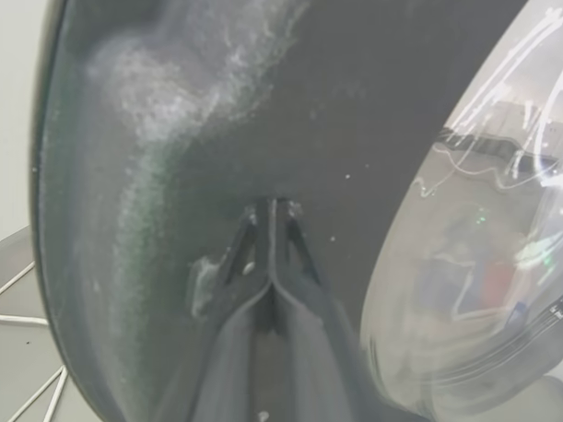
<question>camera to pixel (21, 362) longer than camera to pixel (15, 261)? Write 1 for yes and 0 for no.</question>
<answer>0</answer>
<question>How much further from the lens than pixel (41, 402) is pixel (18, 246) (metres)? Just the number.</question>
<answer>0.259</answer>
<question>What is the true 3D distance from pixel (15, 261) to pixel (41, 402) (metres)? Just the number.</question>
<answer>0.343</answer>
